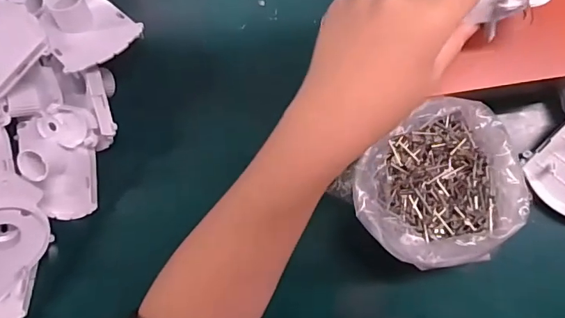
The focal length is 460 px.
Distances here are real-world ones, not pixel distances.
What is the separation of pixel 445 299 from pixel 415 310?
26 millimetres

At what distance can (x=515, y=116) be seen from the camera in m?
0.36

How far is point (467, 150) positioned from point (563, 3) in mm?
120

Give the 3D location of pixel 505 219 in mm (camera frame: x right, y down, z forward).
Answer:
(141, 38, 281)

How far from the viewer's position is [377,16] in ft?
0.77

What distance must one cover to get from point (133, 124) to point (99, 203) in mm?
74

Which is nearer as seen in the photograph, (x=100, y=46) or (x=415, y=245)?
(x=415, y=245)

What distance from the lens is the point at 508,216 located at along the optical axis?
0.918ft

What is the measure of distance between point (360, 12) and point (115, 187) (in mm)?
279

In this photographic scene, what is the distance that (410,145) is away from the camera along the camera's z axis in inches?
12.16

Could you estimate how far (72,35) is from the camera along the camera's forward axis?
39.2cm

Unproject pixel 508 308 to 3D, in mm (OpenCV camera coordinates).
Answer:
(181, 119, 357)

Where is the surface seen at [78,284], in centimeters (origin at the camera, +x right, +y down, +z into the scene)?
(-17.7, 10.9, 42.0)

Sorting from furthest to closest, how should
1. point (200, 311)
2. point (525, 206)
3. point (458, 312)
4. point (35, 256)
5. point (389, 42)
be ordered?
1. point (35, 256)
2. point (458, 312)
3. point (200, 311)
4. point (525, 206)
5. point (389, 42)

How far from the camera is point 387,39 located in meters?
0.23

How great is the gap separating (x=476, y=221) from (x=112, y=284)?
0.31 meters

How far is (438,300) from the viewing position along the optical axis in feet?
1.19

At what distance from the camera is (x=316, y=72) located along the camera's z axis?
0.841ft

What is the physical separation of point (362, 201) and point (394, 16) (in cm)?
12.2

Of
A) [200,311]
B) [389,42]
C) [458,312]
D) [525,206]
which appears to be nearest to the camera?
[389,42]

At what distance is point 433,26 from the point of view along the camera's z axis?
0.23 metres

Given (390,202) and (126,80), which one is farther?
(126,80)
